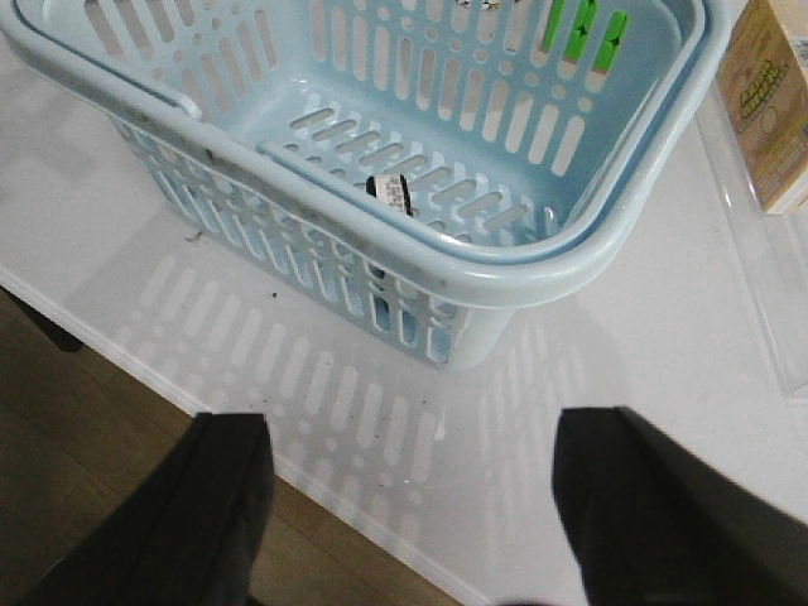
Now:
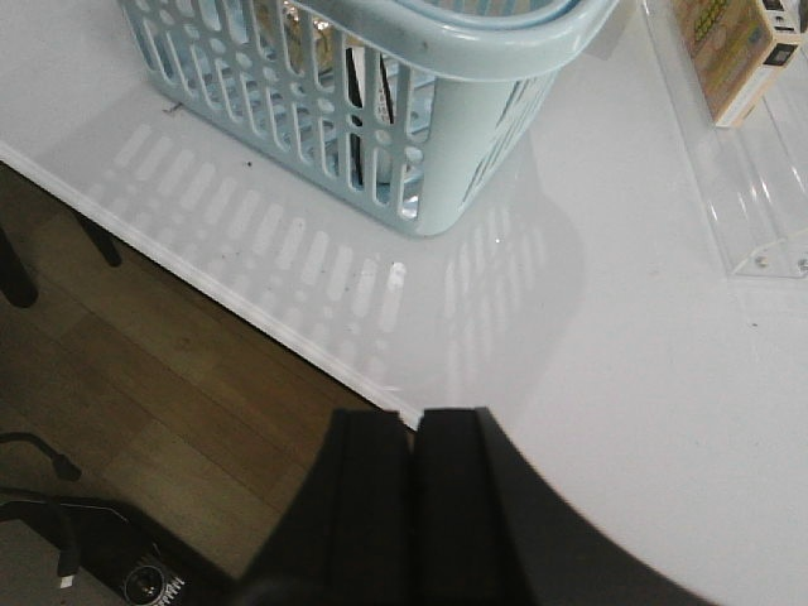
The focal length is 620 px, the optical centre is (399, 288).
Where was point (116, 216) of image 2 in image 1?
[144, 364]
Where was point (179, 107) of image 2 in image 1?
[202, 235]
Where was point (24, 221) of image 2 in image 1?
hidden
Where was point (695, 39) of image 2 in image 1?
[741, 114]
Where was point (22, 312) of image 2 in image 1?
[69, 356]
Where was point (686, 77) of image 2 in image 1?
[732, 155]
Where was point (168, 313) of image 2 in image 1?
hidden
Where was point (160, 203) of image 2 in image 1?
[187, 346]
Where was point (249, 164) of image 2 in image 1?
[274, 295]
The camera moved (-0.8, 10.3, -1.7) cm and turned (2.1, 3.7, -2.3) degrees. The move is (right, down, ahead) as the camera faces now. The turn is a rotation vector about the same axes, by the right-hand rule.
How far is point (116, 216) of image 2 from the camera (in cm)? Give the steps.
In image 1: (144, 364)
Lens distortion: small
Corrected for the turn = (144, 364) rotated by (-2.1, -3.7, 2.3) degrees = (91, 378)
Disparity in y = 378 - 216 = 162 px
Pixels from centre = 378 - 288 = 90 px
Depth = (focal length · move down - pixels from centre · move ahead) / disparity = (620 · 10.3 - 90 · (-1.7)) / 162 = (6386 - (-153)) / 162 = 6539 / 162 = 40.4 cm
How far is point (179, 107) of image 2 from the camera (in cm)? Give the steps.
In image 1: (202, 235)
Lens distortion: small
Corrected for the turn = (202, 235) rotated by (-2.1, -3.7, 2.3) degrees = (159, 248)
Disparity in y = 248 - 107 = 141 px
Pixels from centre = 248 - 288 = -40 px
Depth = (focal length · move down - pixels from centre · move ahead) / disparity = (620 · 10.3 - (-40) · (-1.7)) / 141 = (6386 - 68) / 141 = 6318 / 141 = 44.8 cm
